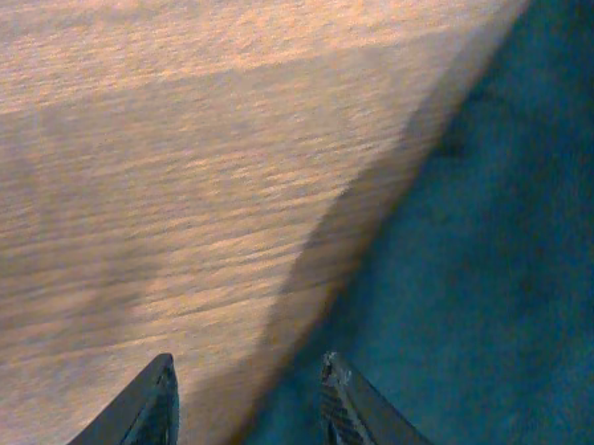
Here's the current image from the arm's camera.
<question>Relative to the gripper, how far over to the left or right is the navy garment at (500, 321)?
[A] 96 millimetres to the right
[B] 96 millimetres to the left</question>
<answer>[A] 96 millimetres to the right</answer>
<question>How far forward is the navy garment at (500, 321), measured from the fingertips along where the gripper points?
[A] 61 millimetres
[B] 28 millimetres</question>
<answer>[A] 61 millimetres</answer>
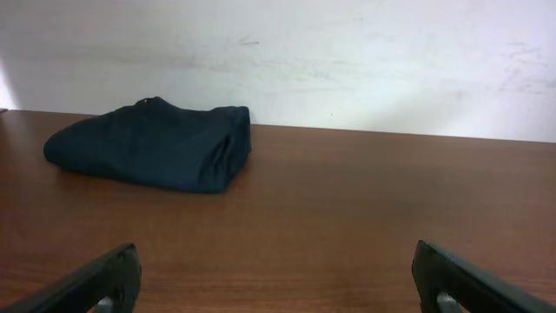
<question>Relative to the gripper, how far over to the left or right is the navy garment at (157, 144)?
[A] 182 millimetres to the right
[B] 182 millimetres to the left</question>
<answer>[B] 182 millimetres to the left</answer>
<question>How far forward is the navy garment at (157, 144), measured from the fingertips along where the gripper points?
[A] 606 millimetres
[B] 315 millimetres
[C] 85 millimetres
[D] 163 millimetres</question>
<answer>[B] 315 millimetres</answer>
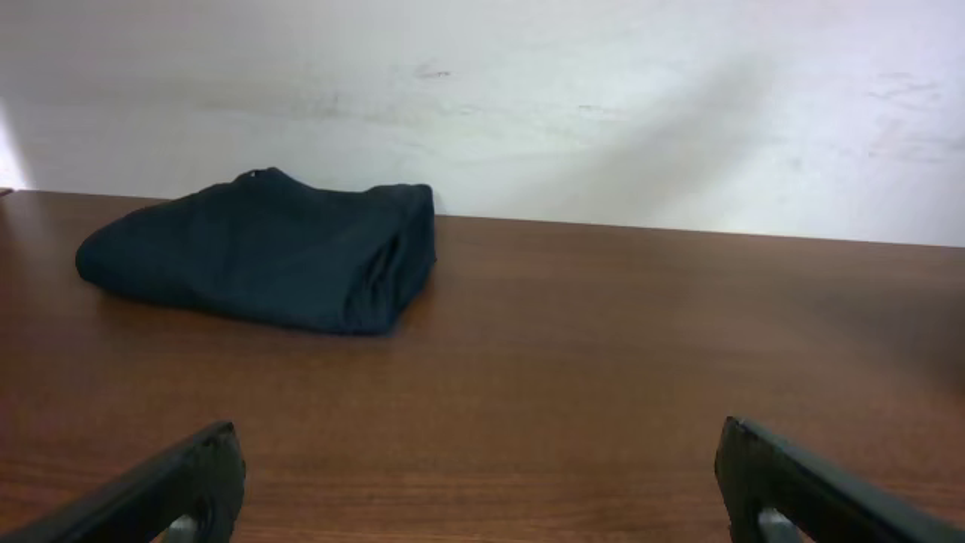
<question>Relative to the gripper, how far over to the left or right is the navy garment at (276, 251)?
[A] 179 millimetres to the right
[B] 179 millimetres to the left</question>
<answer>[B] 179 millimetres to the left</answer>
<question>How far forward is the navy garment at (276, 251), measured from the fingertips along where the gripper points?
[A] 189 millimetres
[B] 523 millimetres
[C] 869 millimetres
[D] 315 millimetres</question>
<answer>[D] 315 millimetres</answer>
